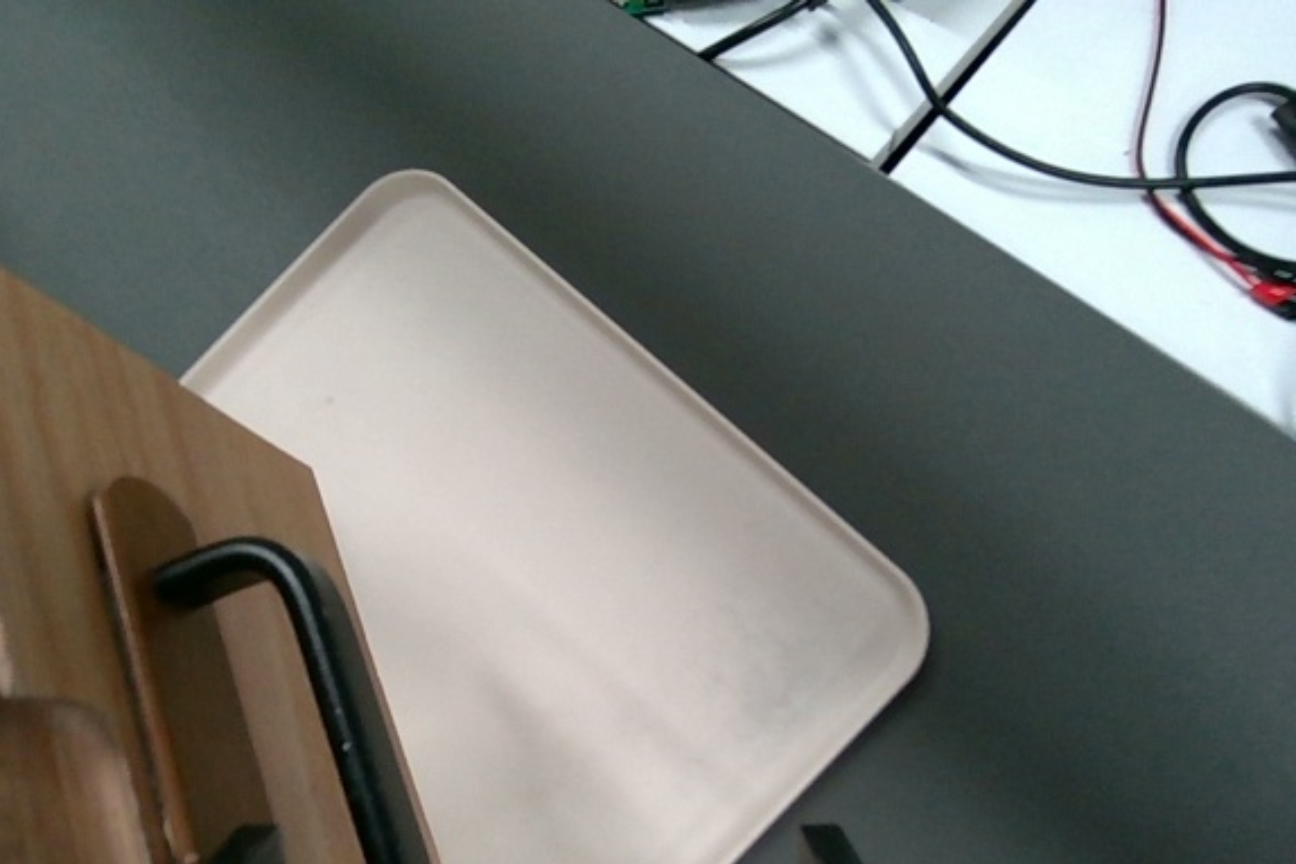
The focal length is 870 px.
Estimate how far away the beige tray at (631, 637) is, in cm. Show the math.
True size ≈ 38.6 cm
Edges: (226, 334), (751, 842)
Apparent size = sqrt((751 - 226)^2 + (842 - 334)^2) = 731 px
Distance from the camera = focal length * true size / apparent size = 870 * 38.6 / 731 = 45.9 cm
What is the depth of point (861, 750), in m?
0.391
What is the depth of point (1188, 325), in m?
0.407
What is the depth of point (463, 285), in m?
0.472
